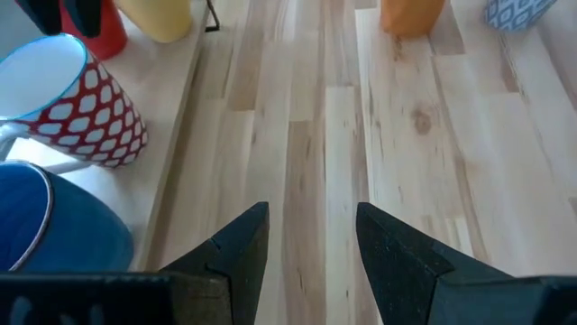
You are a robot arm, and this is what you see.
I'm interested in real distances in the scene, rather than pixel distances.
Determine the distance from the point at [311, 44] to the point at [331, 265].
29.5 cm

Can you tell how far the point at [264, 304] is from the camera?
26.5 cm

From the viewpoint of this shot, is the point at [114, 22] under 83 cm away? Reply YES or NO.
YES

